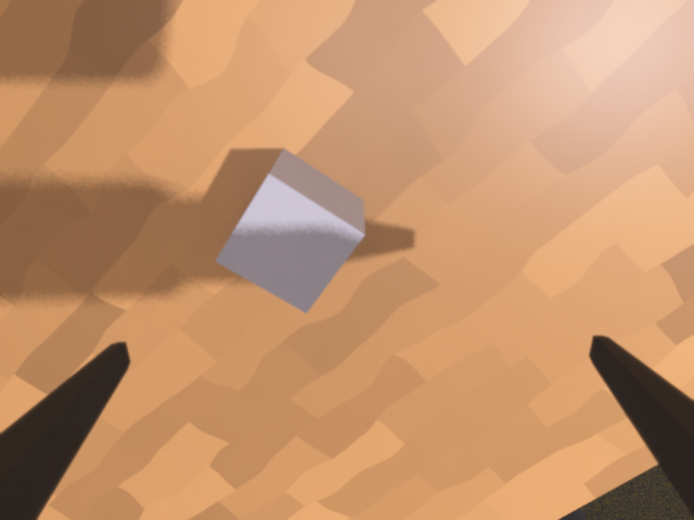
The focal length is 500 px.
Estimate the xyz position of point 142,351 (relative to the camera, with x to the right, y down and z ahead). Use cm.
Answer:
(-7.0, 3.1, 17.2)

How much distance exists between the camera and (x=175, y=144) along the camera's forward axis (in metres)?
0.141

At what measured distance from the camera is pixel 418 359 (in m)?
0.171

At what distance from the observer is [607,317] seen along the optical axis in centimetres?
16.3

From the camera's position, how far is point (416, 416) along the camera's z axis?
0.182 m

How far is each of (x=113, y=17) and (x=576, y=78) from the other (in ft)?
0.398

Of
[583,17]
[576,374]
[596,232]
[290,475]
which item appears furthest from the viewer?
[290,475]

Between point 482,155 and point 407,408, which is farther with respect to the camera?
point 407,408

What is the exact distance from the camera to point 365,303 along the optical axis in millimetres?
162

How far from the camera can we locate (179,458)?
0.632ft

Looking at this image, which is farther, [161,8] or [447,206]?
[447,206]

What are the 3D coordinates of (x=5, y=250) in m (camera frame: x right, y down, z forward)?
(-0.107, -0.003, 0.156)

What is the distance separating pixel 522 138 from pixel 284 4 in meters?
0.072

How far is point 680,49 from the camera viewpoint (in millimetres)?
129

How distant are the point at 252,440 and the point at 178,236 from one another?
0.276 feet

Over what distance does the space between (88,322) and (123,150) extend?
6.2cm

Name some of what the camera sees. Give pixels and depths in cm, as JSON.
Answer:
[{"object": "cube", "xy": [295, 233], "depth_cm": 12.3}]

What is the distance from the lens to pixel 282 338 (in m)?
0.169
